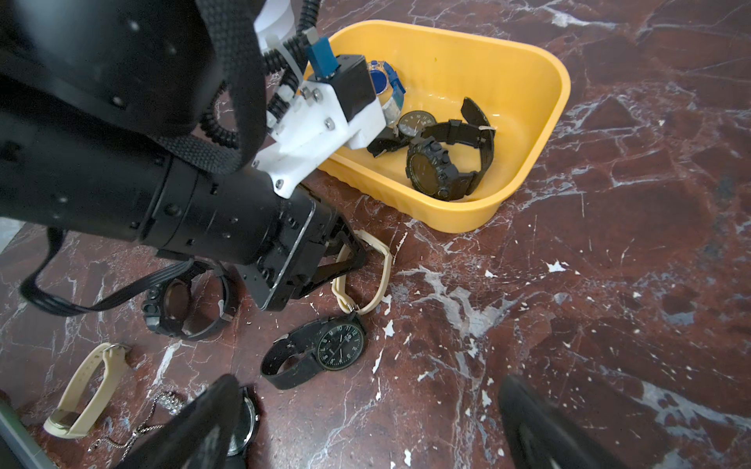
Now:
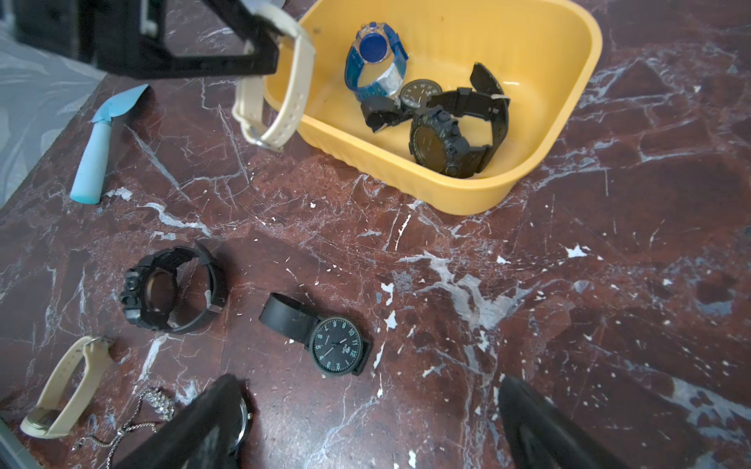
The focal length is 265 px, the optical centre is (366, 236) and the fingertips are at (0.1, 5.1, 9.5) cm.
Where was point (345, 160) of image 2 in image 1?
[348, 182]
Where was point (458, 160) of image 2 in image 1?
[448, 184]
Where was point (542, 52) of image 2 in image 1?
[523, 90]
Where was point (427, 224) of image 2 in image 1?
[422, 240]
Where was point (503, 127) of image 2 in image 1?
[489, 154]
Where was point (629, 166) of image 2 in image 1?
[602, 190]
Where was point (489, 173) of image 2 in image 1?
[478, 196]
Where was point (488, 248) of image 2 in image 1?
[477, 263]
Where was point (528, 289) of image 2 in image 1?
[513, 300]
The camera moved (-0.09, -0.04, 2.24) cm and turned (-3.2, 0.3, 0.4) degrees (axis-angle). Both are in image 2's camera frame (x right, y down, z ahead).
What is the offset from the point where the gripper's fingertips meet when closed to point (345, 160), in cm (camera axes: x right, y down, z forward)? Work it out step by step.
In image 1: (348, 182)
Lens distortion: small
Corrected for the turn = (348, 182) rotated by (3.2, -0.3, -0.4) degrees = (346, 167)
Shift in y = 167 - 160 = 7 px, too small to triangulate
Depth: about 25.0 cm
Right of the camera: about -1.9 cm
Down from the camera: about -6.7 cm
From the fingertips = (right, down, depth) - fingertips = (-1.9, -6.7, 25.0) - (0.1, 5.1, 9.5) = (-2.0, -11.8, 15.5) cm
Would closing now pinch that exact spot? no
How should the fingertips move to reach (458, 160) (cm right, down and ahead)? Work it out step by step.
In image 1: (448, 184)
Lens distortion: small
Corrected for the turn = (448, 184) rotated by (3.2, -0.3, -0.4) degrees = (447, 168)
Shift in x = 447 - 458 = -11 px
Pixels from centre = 447 - 366 = 81 px
Depth = (focal length * move right - pixels from centre * move ahead) / shift = (265 * (-0.09) - 81 * 2.24) / (-11) = (-23.85 - 181.44) / (-11) = -205.29 / (-11) = 18.7 cm
Right of the camera: about 6.5 cm
Down from the camera: about -5.0 cm
From the fingertips = (right, down, depth) - fingertips = (6.5, -5.0, 18.7) - (0.1, 5.1, 9.5) = (6.4, -10.1, 9.2) cm
Would closing now pinch that exact spot? no
